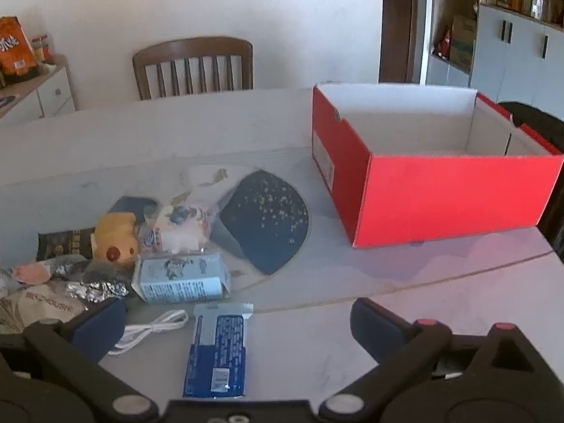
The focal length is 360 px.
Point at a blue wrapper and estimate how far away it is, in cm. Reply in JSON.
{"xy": [216, 354], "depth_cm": 26.0}
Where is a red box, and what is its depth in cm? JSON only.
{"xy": [415, 164], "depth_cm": 29.6}
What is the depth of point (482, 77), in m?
2.030
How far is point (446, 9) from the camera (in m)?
2.332
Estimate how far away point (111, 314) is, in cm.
10.9
